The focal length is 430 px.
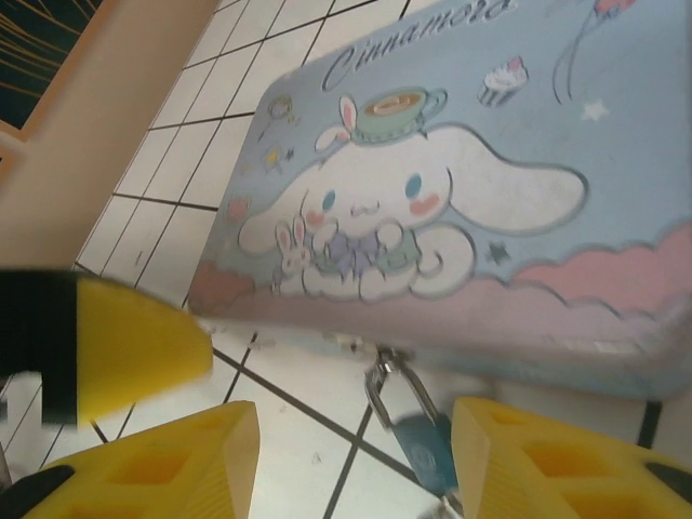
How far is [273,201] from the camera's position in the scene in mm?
173

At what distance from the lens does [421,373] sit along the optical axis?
0.186 metres

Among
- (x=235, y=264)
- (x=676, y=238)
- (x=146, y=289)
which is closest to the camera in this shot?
(x=676, y=238)

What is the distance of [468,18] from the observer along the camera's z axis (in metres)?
0.143

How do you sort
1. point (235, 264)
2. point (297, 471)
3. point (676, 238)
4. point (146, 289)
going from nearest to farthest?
point (676, 238), point (235, 264), point (297, 471), point (146, 289)

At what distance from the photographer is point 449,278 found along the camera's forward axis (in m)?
0.111

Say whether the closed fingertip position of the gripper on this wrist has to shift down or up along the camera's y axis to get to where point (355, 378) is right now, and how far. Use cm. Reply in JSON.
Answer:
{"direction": "down", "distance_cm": 2.1}

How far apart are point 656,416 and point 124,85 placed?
70.6cm

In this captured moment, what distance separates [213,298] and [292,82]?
10.9 centimetres

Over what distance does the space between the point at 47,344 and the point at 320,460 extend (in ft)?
0.407

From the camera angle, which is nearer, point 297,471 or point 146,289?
point 297,471

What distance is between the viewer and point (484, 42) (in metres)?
0.134

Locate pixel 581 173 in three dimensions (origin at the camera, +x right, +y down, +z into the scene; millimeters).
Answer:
(56, -21, 101)

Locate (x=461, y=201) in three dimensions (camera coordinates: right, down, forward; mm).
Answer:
(32, -17, 118)

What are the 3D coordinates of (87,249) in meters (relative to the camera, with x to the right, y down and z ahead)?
(-0.326, -0.019, 0.534)

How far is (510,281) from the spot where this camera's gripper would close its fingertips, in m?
0.048

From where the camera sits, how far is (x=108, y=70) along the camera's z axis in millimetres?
599

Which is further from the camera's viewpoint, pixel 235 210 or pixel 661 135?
pixel 235 210

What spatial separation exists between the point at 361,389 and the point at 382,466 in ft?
0.115

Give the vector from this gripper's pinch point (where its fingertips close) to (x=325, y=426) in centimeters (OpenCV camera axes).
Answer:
(-1.2, 4.4, 11.2)

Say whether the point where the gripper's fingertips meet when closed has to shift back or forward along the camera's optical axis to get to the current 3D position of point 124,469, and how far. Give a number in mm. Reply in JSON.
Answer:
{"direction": "back", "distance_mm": 25}

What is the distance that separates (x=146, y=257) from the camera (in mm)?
413

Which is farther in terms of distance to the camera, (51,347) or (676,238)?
(51,347)

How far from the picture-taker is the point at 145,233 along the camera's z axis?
44.0 cm

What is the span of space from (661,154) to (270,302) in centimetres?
11.6

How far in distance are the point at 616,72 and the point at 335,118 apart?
9.7cm

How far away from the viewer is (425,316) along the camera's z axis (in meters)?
0.111
